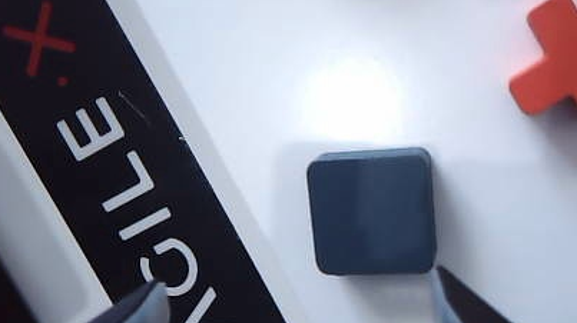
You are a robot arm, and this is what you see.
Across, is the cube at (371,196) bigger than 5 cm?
nope
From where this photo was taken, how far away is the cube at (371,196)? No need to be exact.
I'd say 0.17 m.
